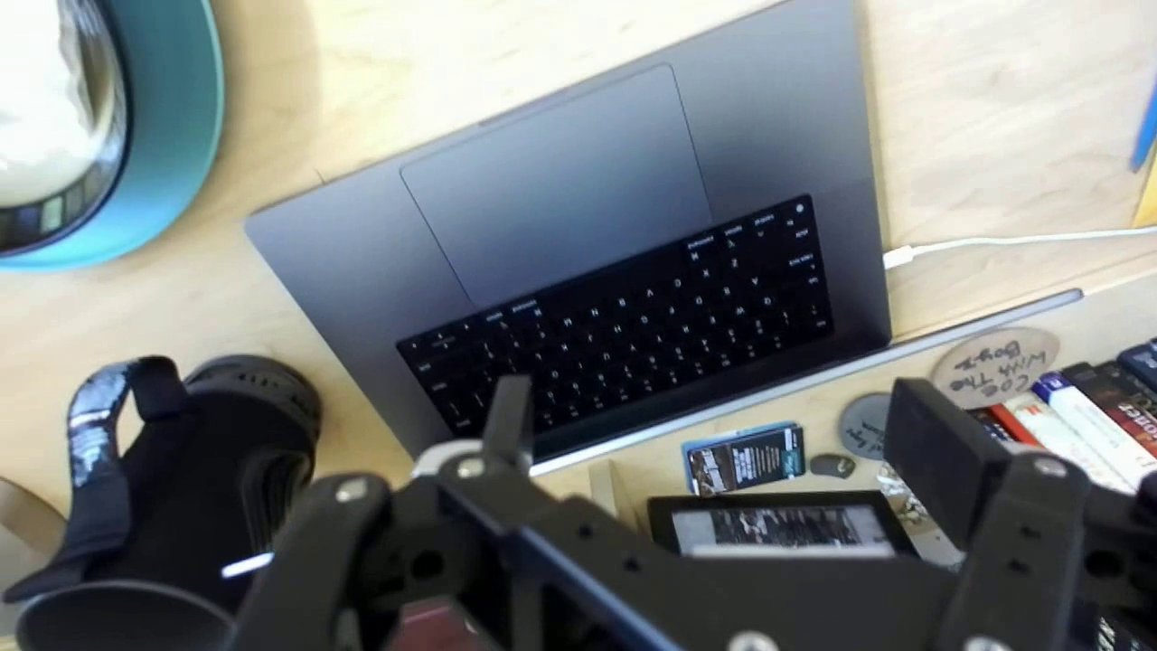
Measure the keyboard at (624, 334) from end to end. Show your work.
True size ≈ 27.9 cm
Opposite edges: (434, 404), (822, 263)
Apparent size = √((822 - 434)² + (404 - 263)²) = 413 px
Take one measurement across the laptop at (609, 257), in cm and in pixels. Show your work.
True size ≈ 35.7 cm
Opposite edges: (338, 357), (871, 161)
Apparent size = √((871 - 338)² + (357 - 161)²) = 568 px
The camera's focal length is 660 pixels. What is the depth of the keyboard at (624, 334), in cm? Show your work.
Depth = focal length × true size / apparent size = 660 × 27.9 / 413 = 44.6 cm
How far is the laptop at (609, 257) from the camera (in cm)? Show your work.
Depth = focal length × true size / apparent size = 660 × 35.7 / 568 = 41.5 cm
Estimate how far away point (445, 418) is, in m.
0.470
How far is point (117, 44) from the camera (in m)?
0.290
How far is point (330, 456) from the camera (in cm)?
49.2
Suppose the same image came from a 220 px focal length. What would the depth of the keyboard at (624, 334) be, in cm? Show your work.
Depth = focal length × true size / apparent size = 220 × 27.9 / 413 = 14.9 cm
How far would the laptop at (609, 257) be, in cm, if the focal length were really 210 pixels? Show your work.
Depth = focal length × true size / apparent size = 210 × 35.7 / 568 = 13.2 cm
